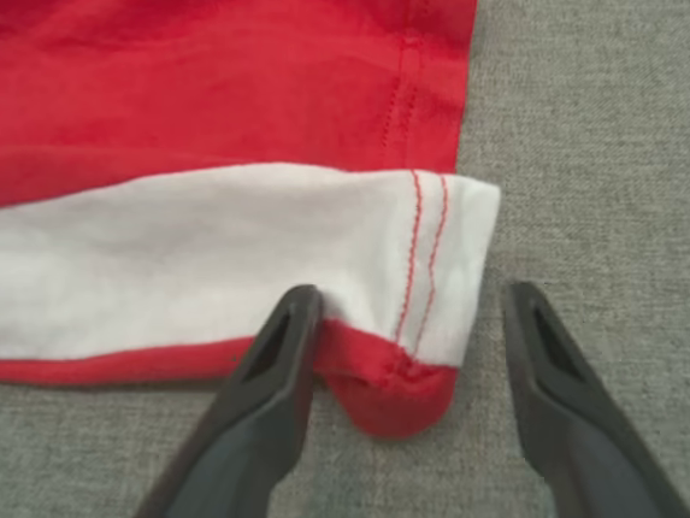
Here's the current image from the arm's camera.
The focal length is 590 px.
### distance the garment @ (41, 87) and the surface at (364, 489)
In inches, please. Just the number.
5.3

### Which one is farther, camera-wise: the garment @ (41, 87) or the surface at (1, 381)?
garment @ (41, 87)

### Guess how far the surface at (613, 321) is from the lens. In inches, please. Just the number.
4.4

### How far is the surface at (54, 180) from where the picture was taken, in inches? Just the number.
5.1

